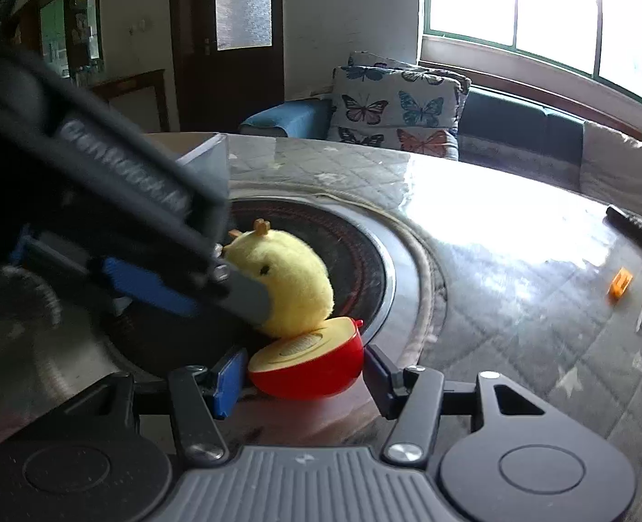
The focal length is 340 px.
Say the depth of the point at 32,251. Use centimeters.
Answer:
Maybe 10.1 centimeters.
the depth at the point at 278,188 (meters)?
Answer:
The depth is 0.369 meters.
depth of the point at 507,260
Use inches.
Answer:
Looks like 10.4 inches.
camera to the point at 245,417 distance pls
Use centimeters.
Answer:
It's 15.1 centimeters away.
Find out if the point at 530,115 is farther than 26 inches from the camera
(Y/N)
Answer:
Y
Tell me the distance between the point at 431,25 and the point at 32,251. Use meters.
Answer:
Best guess: 2.621 meters.
